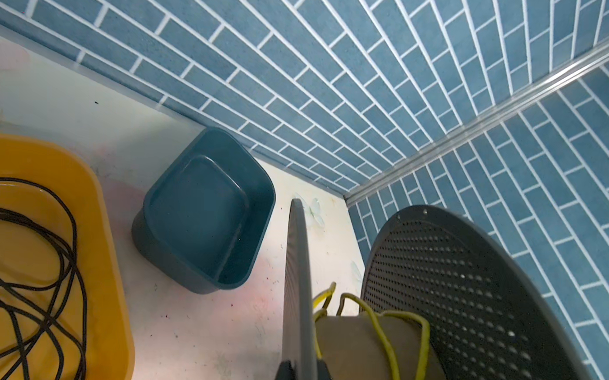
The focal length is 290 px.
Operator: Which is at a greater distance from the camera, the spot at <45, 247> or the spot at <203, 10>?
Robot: The spot at <203, 10>
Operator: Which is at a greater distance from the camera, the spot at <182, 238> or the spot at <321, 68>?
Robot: The spot at <321, 68>
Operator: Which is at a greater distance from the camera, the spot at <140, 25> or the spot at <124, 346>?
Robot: The spot at <140, 25>
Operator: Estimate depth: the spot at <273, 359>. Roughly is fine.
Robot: 45 centimetres
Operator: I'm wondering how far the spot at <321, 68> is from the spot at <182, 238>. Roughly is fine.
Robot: 37 centimetres
